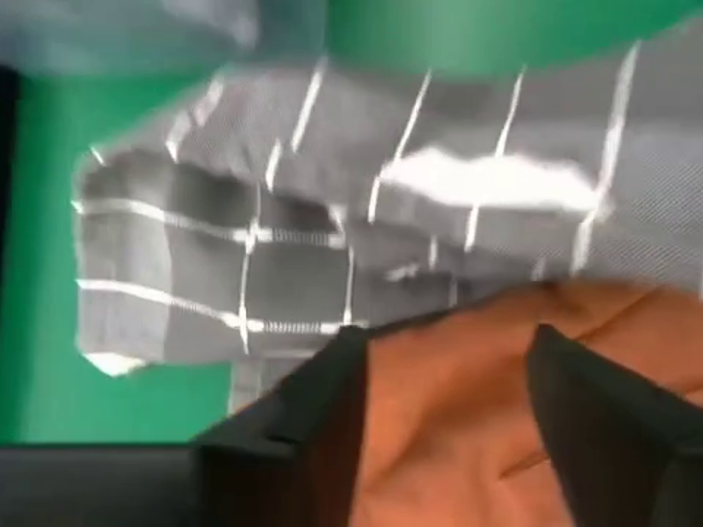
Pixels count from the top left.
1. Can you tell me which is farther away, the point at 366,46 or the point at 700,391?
point at 366,46
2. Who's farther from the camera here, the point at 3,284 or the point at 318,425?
point at 3,284
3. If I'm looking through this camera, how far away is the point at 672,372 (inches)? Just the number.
4.8
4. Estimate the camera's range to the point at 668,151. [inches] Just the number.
3.7
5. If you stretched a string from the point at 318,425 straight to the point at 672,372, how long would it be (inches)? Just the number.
4.3
